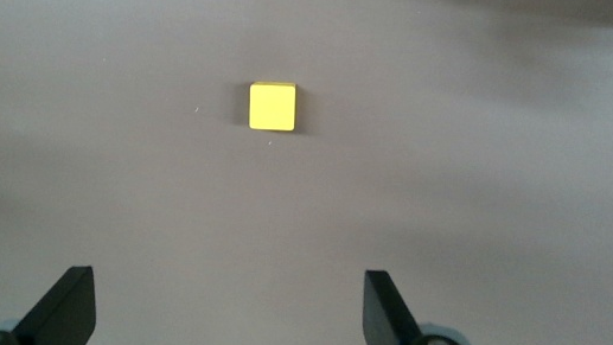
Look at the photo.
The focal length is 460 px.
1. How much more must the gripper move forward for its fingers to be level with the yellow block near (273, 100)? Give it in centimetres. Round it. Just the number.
35
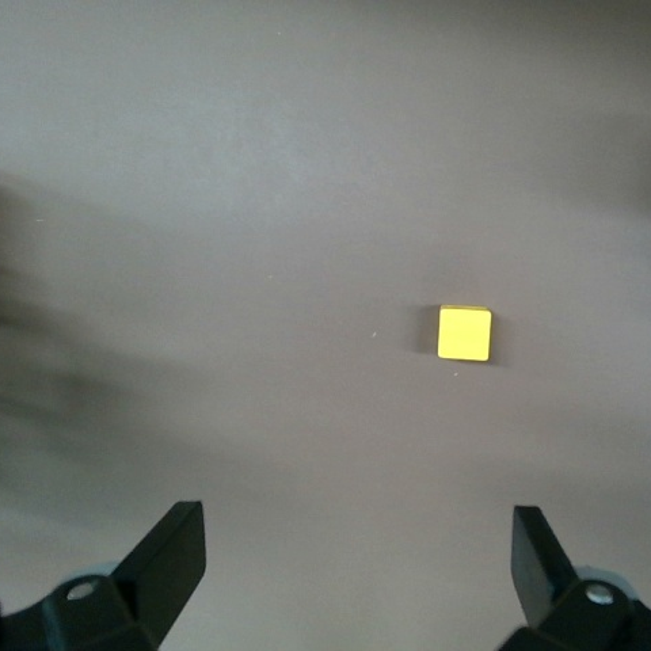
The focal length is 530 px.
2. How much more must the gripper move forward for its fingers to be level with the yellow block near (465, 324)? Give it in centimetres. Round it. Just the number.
36
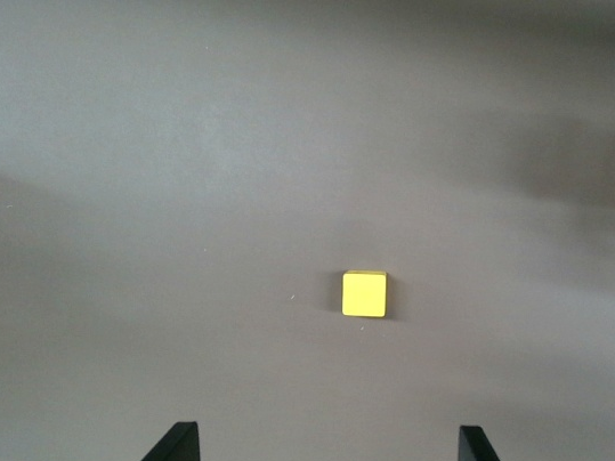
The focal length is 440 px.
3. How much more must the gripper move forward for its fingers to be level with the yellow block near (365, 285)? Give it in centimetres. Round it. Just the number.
36
